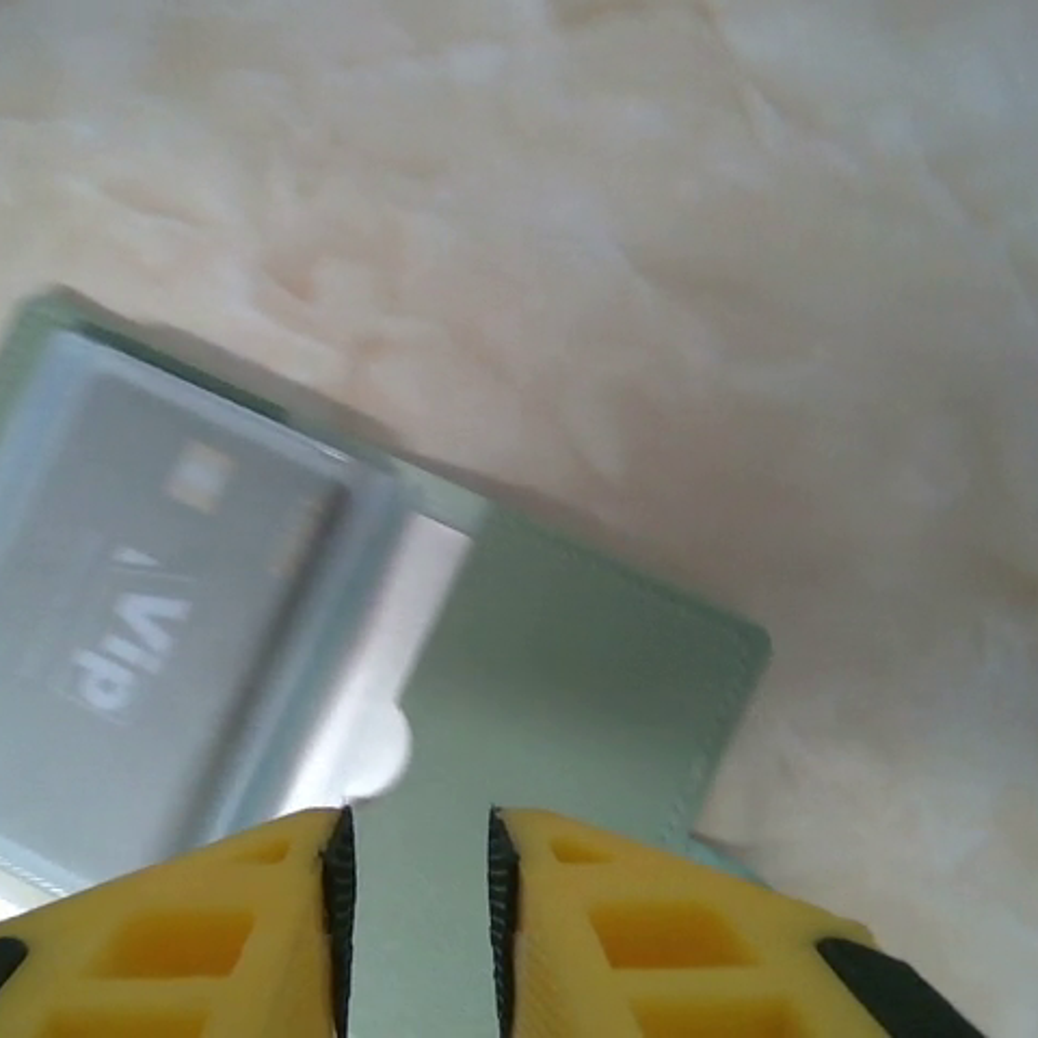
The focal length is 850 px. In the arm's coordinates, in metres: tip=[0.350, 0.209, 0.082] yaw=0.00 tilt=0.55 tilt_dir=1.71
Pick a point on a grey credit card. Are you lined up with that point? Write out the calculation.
Grey credit card: at (115, 584)
Where the gripper would land: (450, 755)
Gap right in the image ≈ -0.062 m
Gap up in the image ≈ 0.031 m
Image right, in the arm's axes = (cos(yaw), sin(yaw)) = (cos(0.00), sin(0.00)) = (1.000, 0.000)
Image up, in the arm's axes = (-sin(yaw), cos(yaw)) = (0.000, 1.000)
Move = gap right × image right + gap up × image up = -0.062 × (1.000, 0.000) + 0.031 × (0.000, 1.000) = (-0.062, 0.031) m
Goal = tip + move = (0.350, 0.209) + (-0.062, 0.031) = (0.288, 0.240) m
Distance to move = √((-0.062)² + 0.031²) = 0.069 m
Lined up (within 0.02 m)? 0.069 ≥ 0.02, so no
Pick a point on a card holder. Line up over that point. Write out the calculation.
Card holder: at (591, 671)
Where the gripper would land: (450, 755)
Gap right in the image ≈ 0.026 m
Gap up in the image ≈ 0.015 m
Image right, in the arm's axes = (cos(yaw), sin(yaw)) = (cos(0.00), sin(0.00)) = (1.000, 0.000)
Image up, in the arm's axes = (-sin(yaw), cos(yaw)) = (0.000, 1.000)
Move = gap right × image right + gap up × image up = 0.026 × (1.000, 0.000) + 0.015 × (0.000, 1.000) = (0.026, 0.015) m
Goal = tip + move = (0.350, 0.209) + (0.026, 0.015) = (0.376, 0.224) m
Distance to move = √(0.026² + 0.015²) = 0.030 m
Lined up before moving (within 0.02 m)? 0.030 ≥ 0.02, so no
